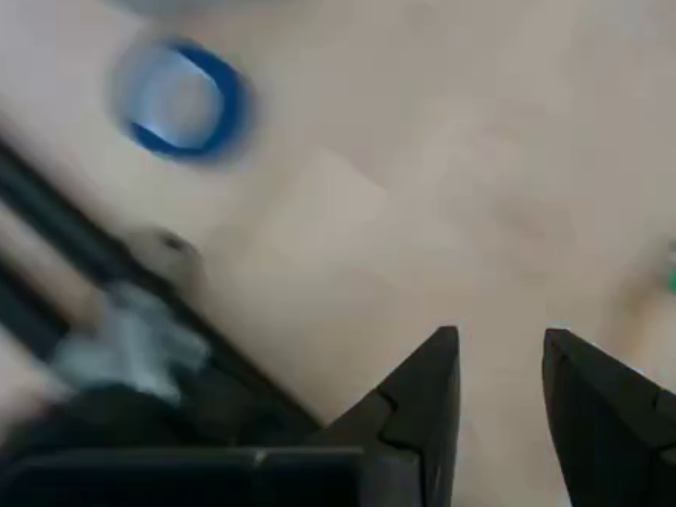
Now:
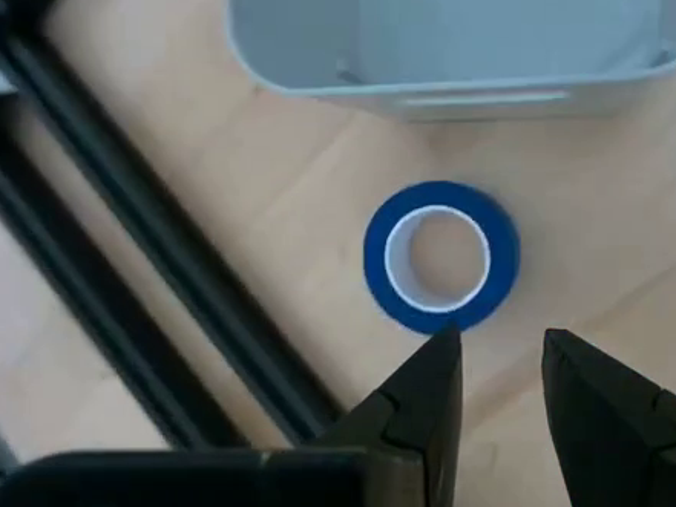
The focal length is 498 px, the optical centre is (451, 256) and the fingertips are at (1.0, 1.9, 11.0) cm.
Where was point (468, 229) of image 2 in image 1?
[204, 82]
